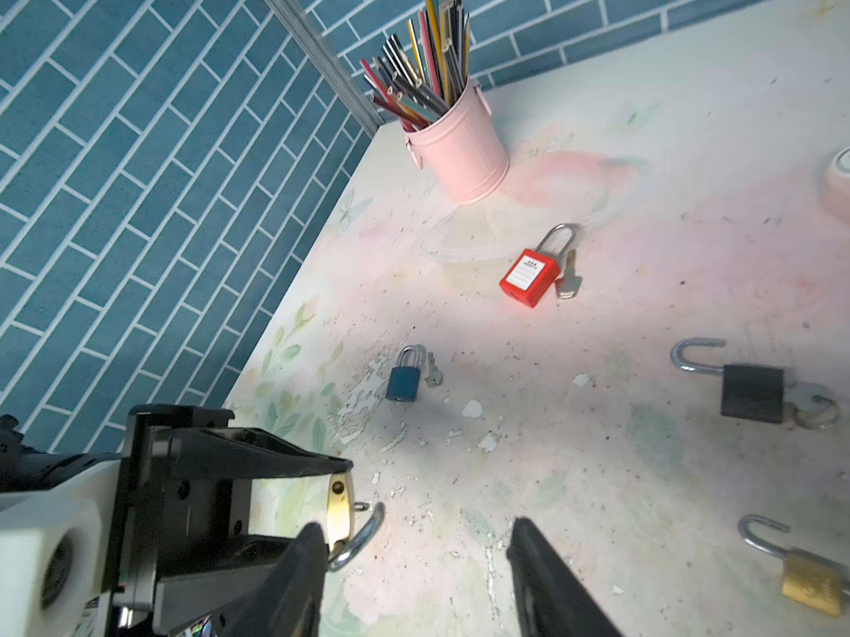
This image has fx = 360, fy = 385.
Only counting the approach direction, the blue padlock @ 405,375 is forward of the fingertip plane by 28 centimeters.
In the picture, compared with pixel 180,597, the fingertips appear higher.
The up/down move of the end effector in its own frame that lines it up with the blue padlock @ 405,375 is 13 centimeters down.
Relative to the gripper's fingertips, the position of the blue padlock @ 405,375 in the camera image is higher.
